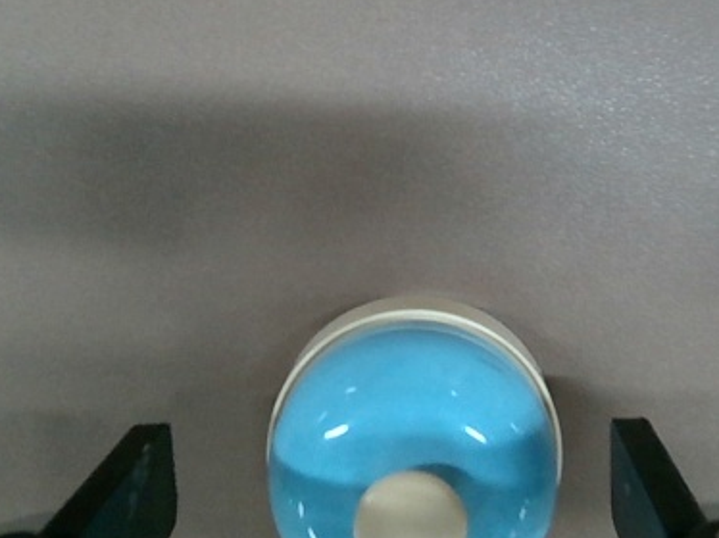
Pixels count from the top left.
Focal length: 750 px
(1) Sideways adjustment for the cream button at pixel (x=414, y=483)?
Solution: 0.6cm right.
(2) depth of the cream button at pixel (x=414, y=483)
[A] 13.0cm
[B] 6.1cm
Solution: A
